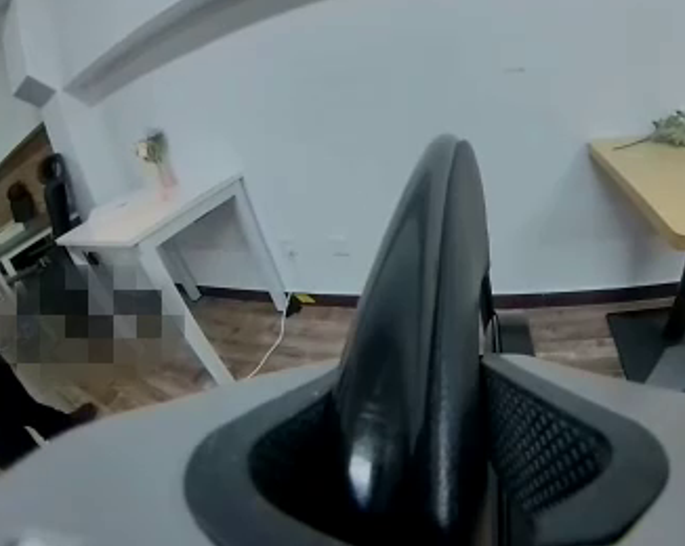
Operator: Estimate how far from the lens point x=318, y=269 is. [meters] Just the number.
Robot: 1.583
Operator: Estimate how far from the lens point x=654, y=250 is. [meters] Just the number.
Robot: 0.864
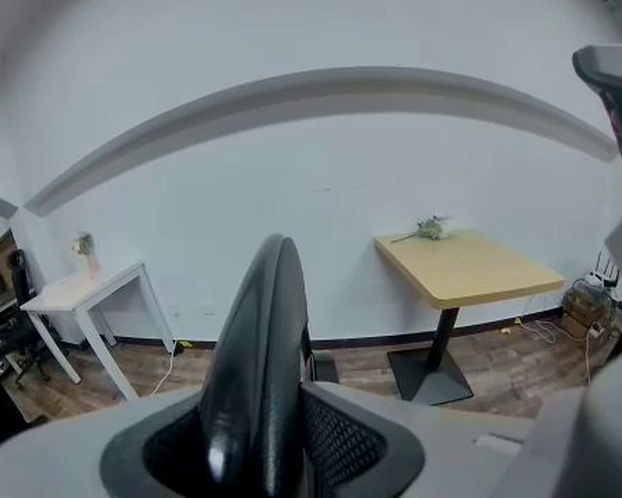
Operator: Estimate how far from the lens point x=299, y=87 is. [meters] Just the number.
Robot: 0.895
Operator: Estimate how far from the lens point x=413, y=390 is. [meters] Just the number.
Robot: 0.943
